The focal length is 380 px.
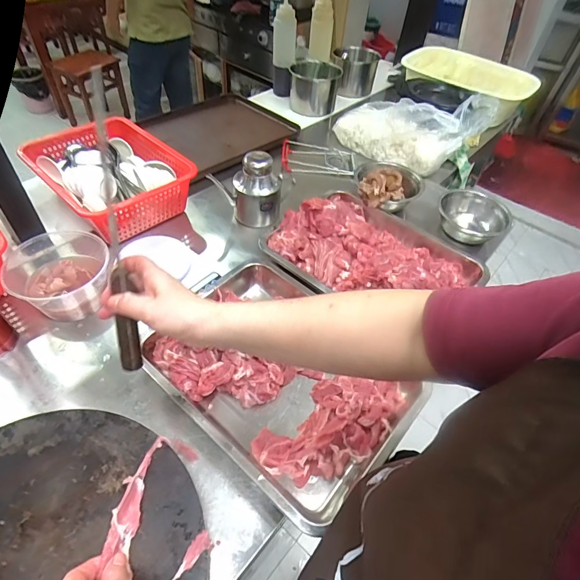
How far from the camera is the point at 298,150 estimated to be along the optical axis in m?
0.929

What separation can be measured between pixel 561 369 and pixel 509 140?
2531 mm

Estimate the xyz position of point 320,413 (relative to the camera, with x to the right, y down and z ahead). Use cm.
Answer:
(4.0, 16.5, 50.8)

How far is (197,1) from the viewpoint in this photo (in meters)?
1.841

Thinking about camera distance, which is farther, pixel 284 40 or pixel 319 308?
pixel 284 40

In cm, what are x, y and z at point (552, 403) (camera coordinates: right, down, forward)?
(12.5, 5.4, 18.2)

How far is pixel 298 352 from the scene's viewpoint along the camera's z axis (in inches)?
13.95

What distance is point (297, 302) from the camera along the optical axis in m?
0.359

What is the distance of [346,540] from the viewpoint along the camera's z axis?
28.3 cm

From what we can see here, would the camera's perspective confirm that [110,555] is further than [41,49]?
No

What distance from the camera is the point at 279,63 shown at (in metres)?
1.037

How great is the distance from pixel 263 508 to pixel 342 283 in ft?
1.138

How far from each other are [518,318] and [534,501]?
139 millimetres

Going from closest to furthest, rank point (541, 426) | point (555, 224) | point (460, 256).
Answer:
point (541, 426)
point (460, 256)
point (555, 224)

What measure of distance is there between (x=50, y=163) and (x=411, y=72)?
0.945 m

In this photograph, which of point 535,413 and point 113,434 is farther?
point 113,434

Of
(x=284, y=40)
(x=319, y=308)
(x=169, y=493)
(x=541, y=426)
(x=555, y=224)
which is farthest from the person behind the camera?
(x=555, y=224)

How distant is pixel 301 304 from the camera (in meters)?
0.355

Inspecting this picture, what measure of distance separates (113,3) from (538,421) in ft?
7.281

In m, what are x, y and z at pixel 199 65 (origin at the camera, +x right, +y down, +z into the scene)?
(-0.518, -1.285, 2.178)

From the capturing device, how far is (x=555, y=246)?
1.958 metres

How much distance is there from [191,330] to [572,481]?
296 mm

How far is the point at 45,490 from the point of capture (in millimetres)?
398
